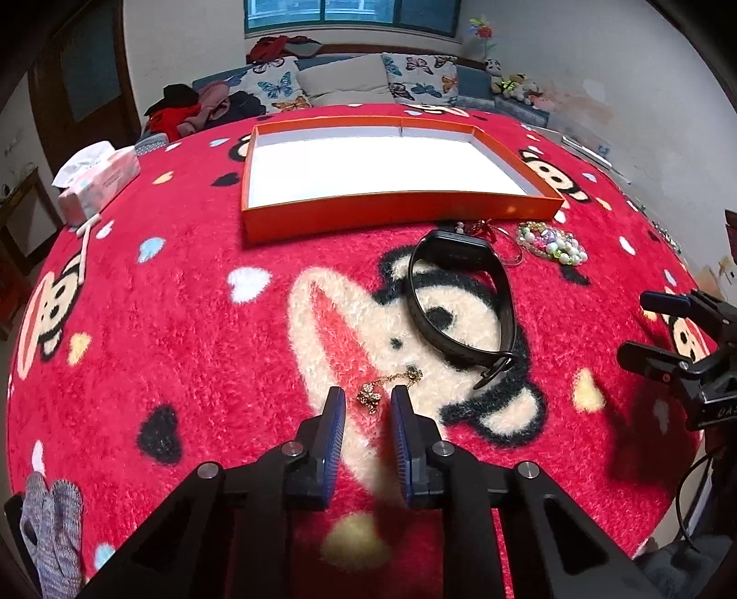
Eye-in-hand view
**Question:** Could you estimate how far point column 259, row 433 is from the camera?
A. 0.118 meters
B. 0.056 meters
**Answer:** A

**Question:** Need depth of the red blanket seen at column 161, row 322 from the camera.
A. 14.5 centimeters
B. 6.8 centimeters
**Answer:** A

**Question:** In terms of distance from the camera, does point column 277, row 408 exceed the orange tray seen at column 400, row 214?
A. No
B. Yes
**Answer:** A

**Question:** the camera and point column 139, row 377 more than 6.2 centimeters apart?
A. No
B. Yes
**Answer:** B

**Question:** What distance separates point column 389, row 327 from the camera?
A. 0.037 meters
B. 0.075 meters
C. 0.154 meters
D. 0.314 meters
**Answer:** C

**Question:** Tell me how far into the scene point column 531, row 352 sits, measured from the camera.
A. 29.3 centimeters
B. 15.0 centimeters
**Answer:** B

